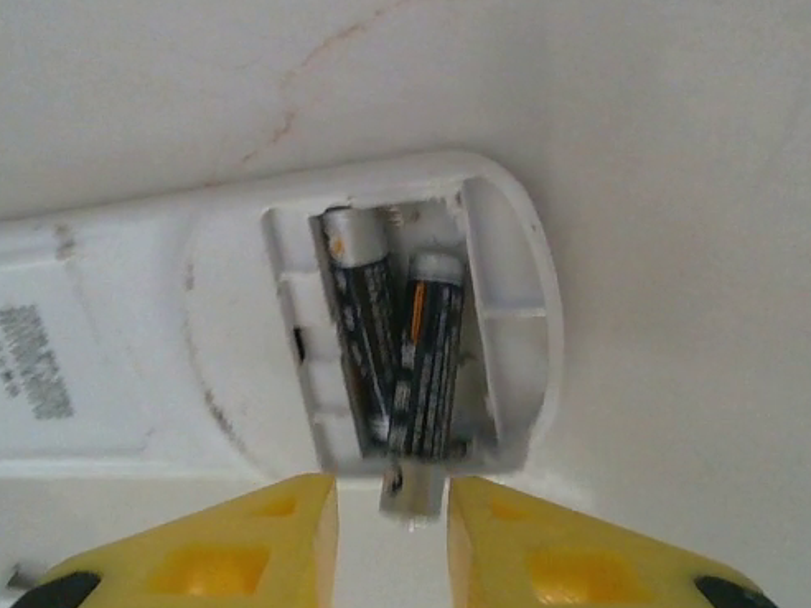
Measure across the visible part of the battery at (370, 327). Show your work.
True size: about 1.0 cm
Edges: (338, 332), (398, 323)
Size in pixels = sqrt((398 - 338)^2 + (332 - 323)^2) = 61 px
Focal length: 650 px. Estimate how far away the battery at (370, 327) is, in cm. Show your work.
Distance from the camera = focal length * true size / size in pixels = 650 * 1.0 / 61 = 10.7 cm
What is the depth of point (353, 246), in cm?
10.3
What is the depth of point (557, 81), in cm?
10.2
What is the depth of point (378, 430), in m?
0.113
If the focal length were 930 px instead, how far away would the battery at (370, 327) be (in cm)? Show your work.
Distance from the camera = focal length * true size / size in pixels = 930 * 1.0 / 61 = 15.2 cm
